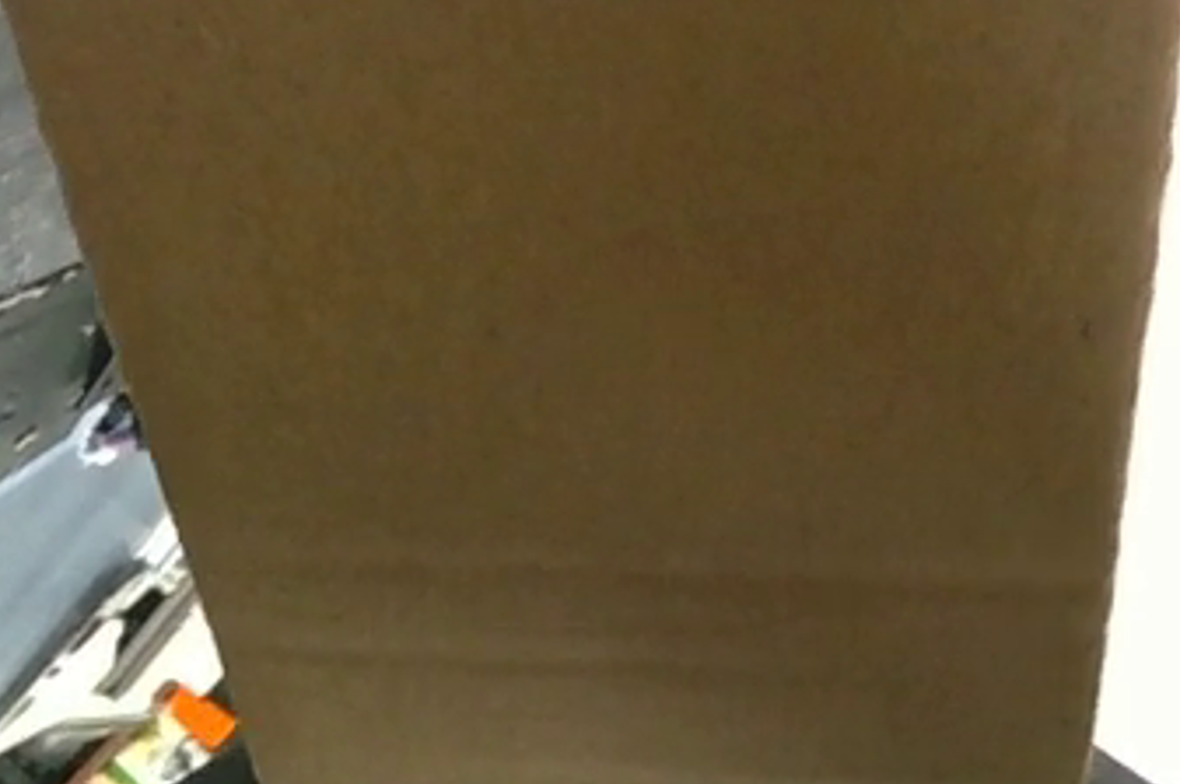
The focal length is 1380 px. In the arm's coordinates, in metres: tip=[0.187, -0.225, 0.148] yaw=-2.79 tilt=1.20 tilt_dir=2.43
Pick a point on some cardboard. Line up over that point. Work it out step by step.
Cardboard: pixel (621, 376)
Where the gripper would land: left of the picture
Offset right in the picture ≈ 0.034 m
Offset up in the picture ≈ 0.067 m
Picture right, in the arm's axes = (cos(yaw), sin(yaw)) = (cos(-2.79), sin(-2.79)) = (-0.939, -0.344)
Picture up, in the arm's axes = (-sin(yaw), cos(yaw)) = (0.344, -0.939)
Move = offset right × picture right + offset up × picture up = 0.034 × (-0.939, -0.344) + 0.067 × (0.344, -0.939) = (-0.009, -0.075) m
Goal = tip + move = (0.187, -0.225) + (-0.009, -0.075) = (0.178, -0.300) m
Length of the move = √((-0.009)² + (-0.075)²) = 0.076 m
Already lined up (within 0.02 m)? 0.076 ≥ 0.02, so no
